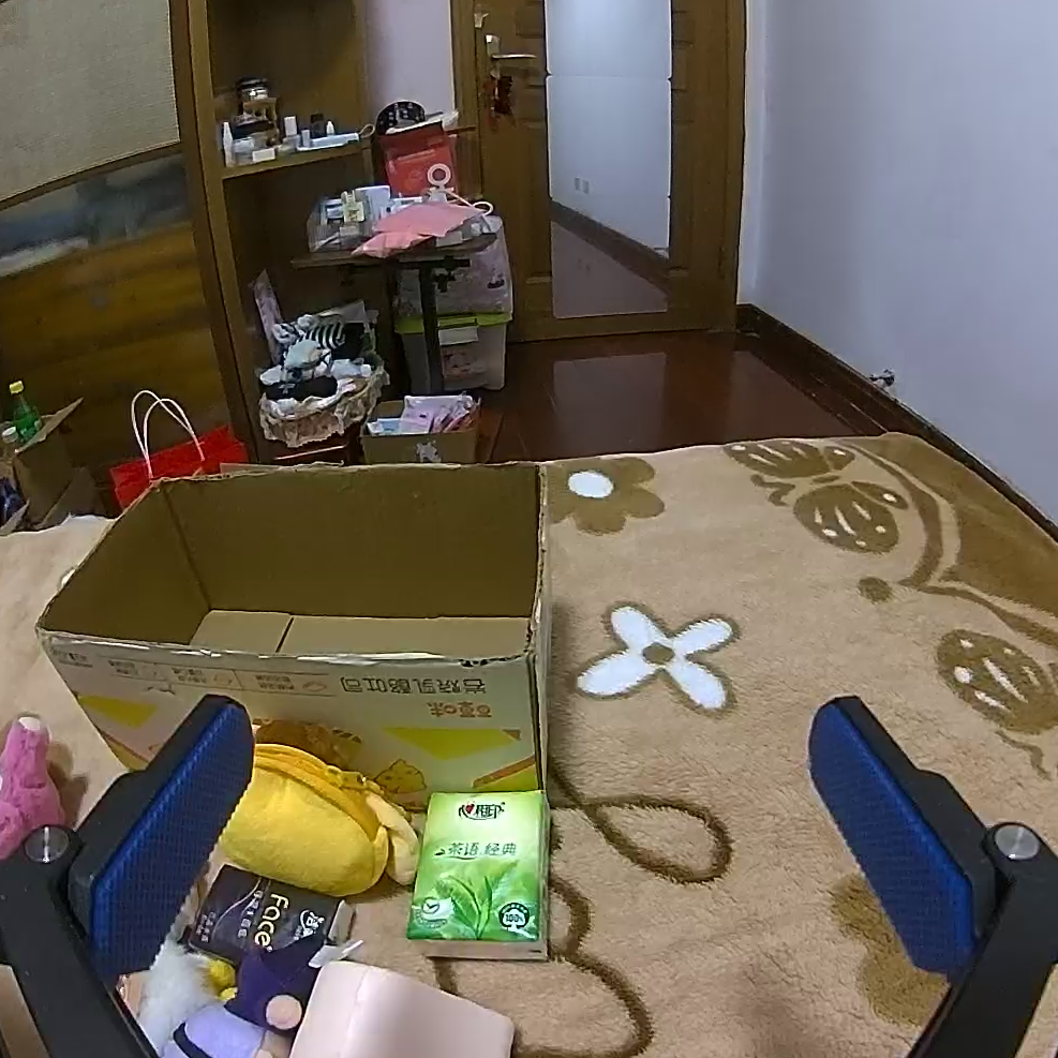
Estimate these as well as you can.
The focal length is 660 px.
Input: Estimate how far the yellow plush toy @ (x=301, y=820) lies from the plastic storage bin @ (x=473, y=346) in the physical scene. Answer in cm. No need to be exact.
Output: 151 cm.
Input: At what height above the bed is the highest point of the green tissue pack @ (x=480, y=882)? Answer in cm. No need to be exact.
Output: 3 cm.
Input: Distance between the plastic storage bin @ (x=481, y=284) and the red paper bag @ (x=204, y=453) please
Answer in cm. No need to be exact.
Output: 85 cm.
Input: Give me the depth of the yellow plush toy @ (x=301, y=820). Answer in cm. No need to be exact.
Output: 23 cm.
